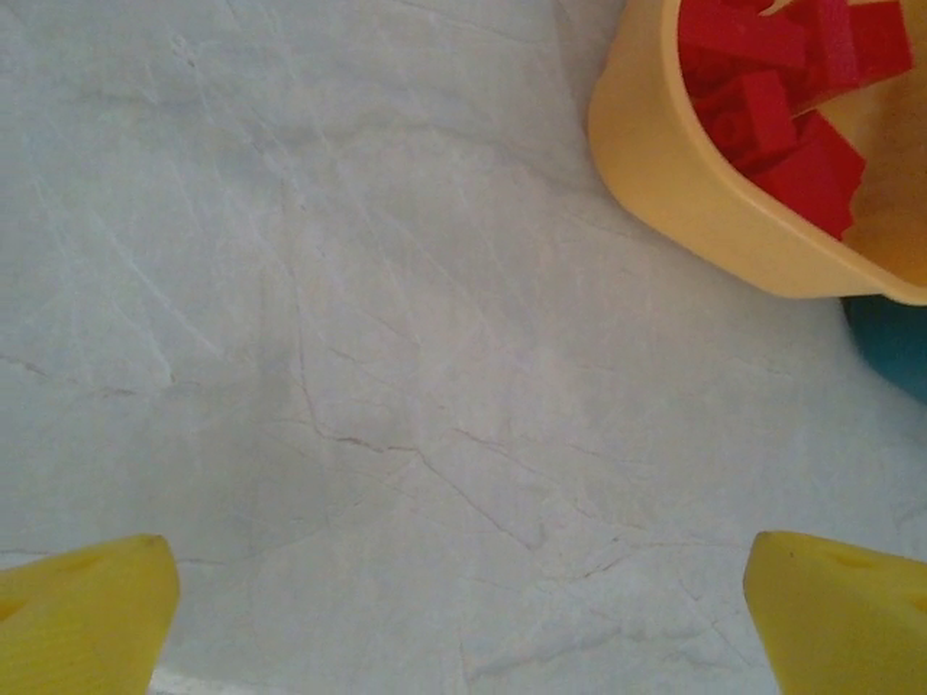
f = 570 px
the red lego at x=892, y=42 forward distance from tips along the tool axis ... 0.221 m
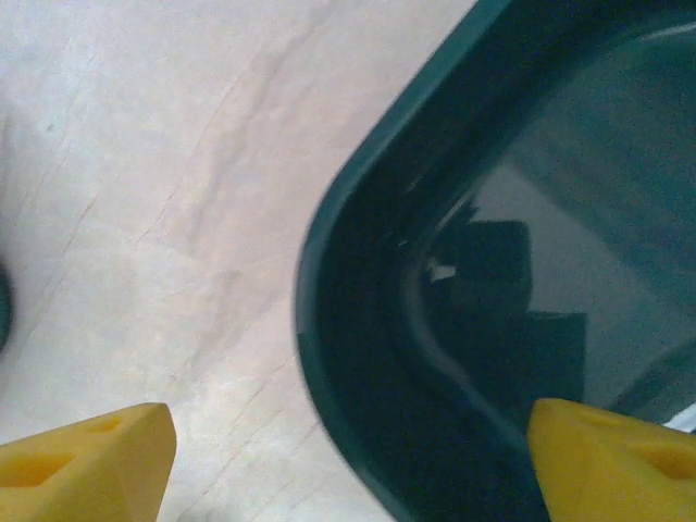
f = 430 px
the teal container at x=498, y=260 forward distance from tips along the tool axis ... 0.063 m
